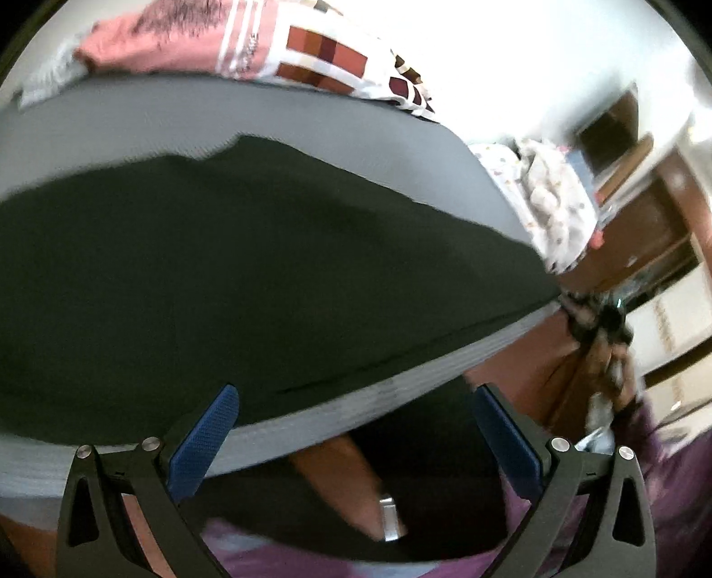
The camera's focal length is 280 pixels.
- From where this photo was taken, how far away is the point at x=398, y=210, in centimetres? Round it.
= 30
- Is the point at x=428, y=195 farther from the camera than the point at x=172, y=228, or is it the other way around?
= point at x=428, y=195
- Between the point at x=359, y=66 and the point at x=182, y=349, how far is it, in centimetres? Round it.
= 53
